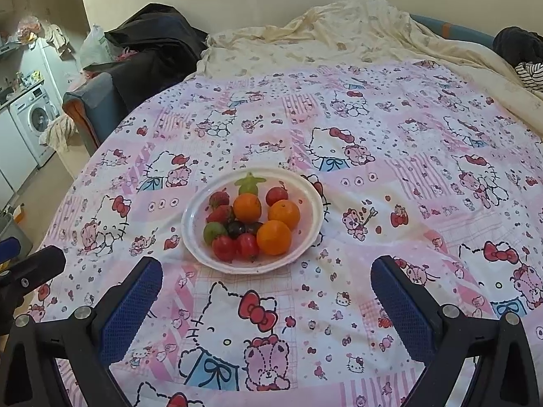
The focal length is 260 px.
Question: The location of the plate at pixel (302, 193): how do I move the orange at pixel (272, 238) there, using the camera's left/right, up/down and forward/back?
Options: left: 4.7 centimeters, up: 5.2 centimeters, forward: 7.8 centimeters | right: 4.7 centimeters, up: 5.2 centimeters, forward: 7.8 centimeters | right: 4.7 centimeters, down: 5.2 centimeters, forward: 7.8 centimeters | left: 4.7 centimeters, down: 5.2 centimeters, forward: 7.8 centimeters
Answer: right: 4.7 centimeters, up: 5.2 centimeters, forward: 7.8 centimeters

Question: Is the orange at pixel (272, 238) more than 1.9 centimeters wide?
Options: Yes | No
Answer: Yes

